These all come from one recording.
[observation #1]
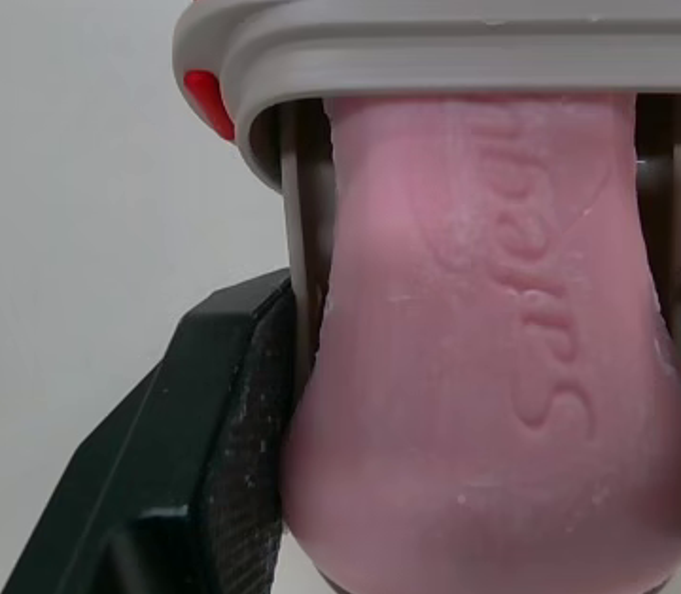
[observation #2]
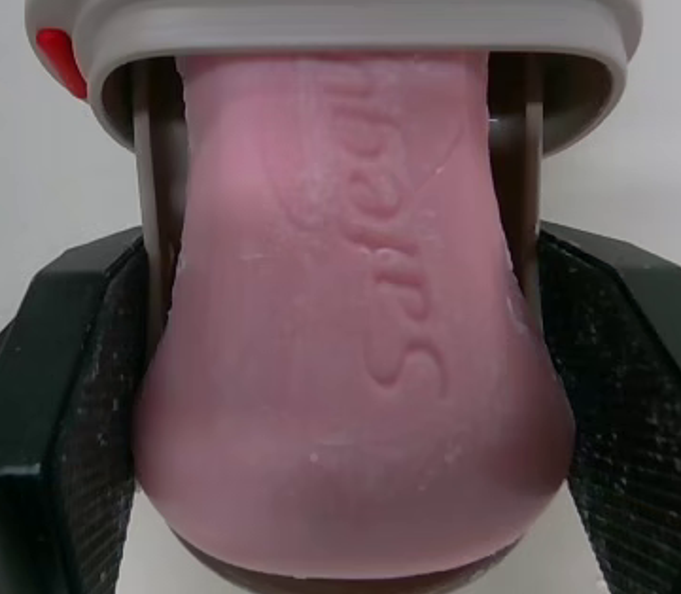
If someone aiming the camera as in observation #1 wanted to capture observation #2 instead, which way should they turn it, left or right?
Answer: right
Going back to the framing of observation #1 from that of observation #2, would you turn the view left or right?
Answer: left
